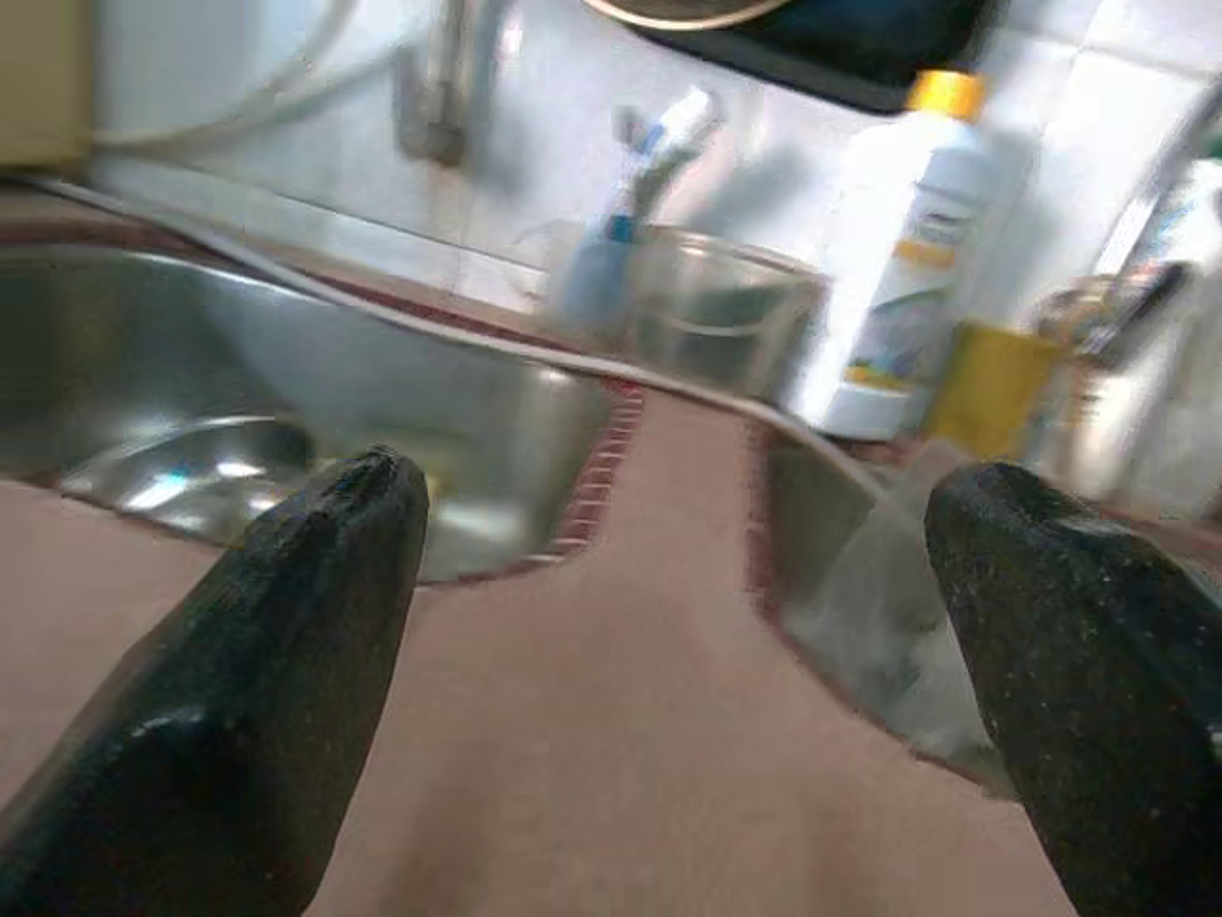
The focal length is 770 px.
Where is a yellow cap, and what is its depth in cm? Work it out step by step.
Location: (951, 94)
Edges: (914, 86), (981, 100)
Size in pixels = sqrt((981 - 914)^2 + (100 - 86)^2) = 68 px
True size ≈ 4.1 cm
Depth = focal length * true size / size in pixels = 770 * 4.1 / 68 = 46.4 cm
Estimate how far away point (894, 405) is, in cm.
50.7
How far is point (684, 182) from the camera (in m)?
0.558
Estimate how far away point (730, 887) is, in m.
0.156
